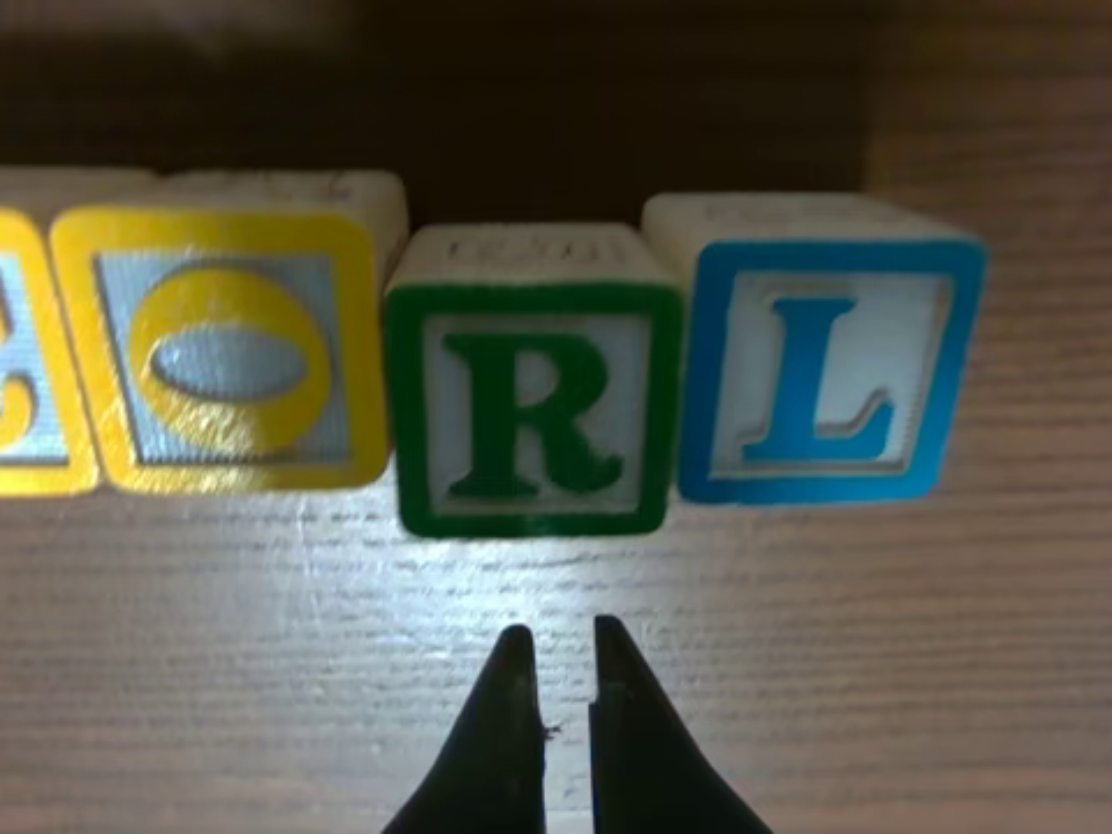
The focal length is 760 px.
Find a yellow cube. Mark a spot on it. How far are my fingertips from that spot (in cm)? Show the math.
Where the fingertips would meet: at (542, 689), depth: about 9.5 cm
Yellow cube: at (223, 267), depth: about 7.1 cm
Forward = object depth - fingertip depth = 7.1 - 9.5 = -2.4 cm
Right of the fingertips: about -3.0 cm
Down from the fingertips: about -4.9 cm
Straight-line distance = sqrt(forward^2 + right^2 + down^2) = sqrt((-2.4)^2 + (-3.0)^2 + (-4.9)^2) = 6.2 cm
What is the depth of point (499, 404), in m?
0.08
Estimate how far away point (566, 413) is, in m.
0.08
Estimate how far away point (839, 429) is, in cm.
8.2
